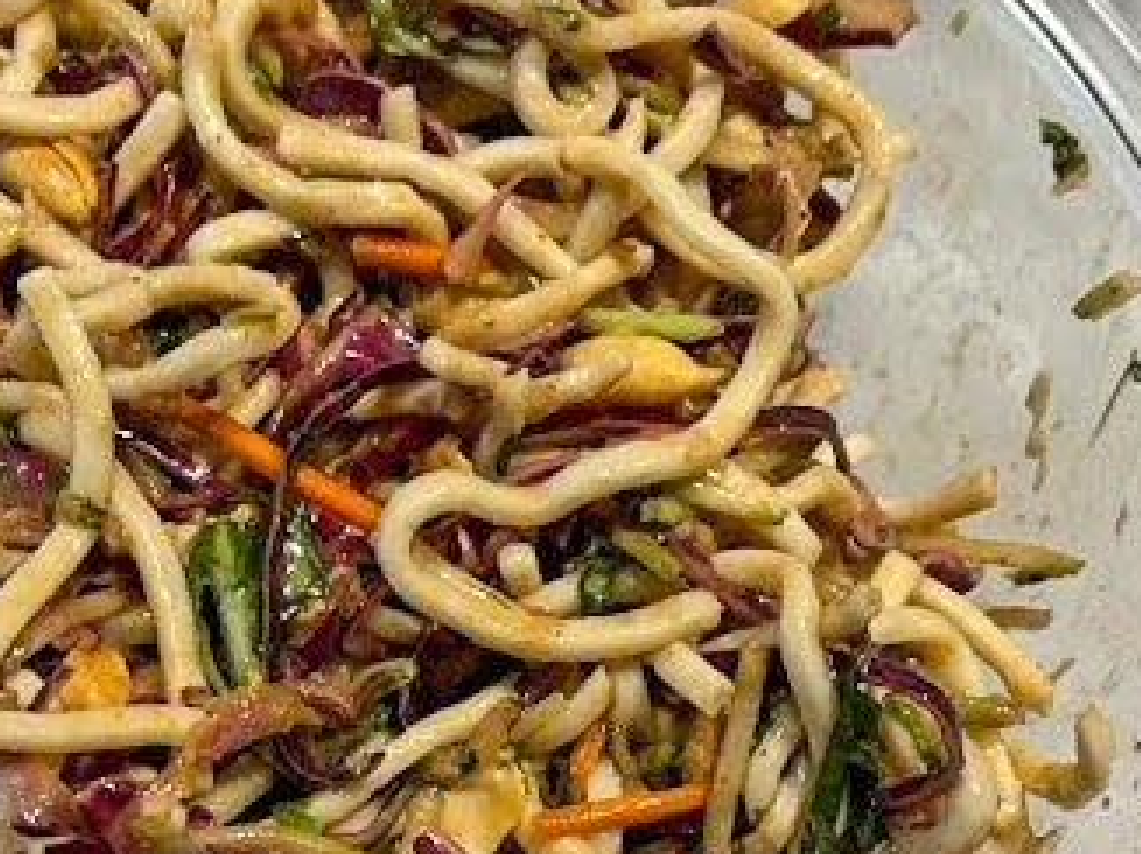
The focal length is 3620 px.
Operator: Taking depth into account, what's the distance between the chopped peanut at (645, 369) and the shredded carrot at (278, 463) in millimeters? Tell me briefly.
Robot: Best guess: 44 mm.
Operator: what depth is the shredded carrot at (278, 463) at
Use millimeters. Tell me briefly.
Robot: About 411 mm.
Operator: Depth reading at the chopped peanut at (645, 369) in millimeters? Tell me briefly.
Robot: 417 mm or so.
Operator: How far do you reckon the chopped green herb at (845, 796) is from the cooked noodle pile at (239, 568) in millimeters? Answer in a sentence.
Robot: The distance is about 72 mm.
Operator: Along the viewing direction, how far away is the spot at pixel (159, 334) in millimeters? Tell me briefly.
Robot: 419 mm or so.
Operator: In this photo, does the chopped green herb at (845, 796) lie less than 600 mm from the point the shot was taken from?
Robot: yes
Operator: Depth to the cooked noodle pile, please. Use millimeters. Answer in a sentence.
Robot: It's about 407 mm away.
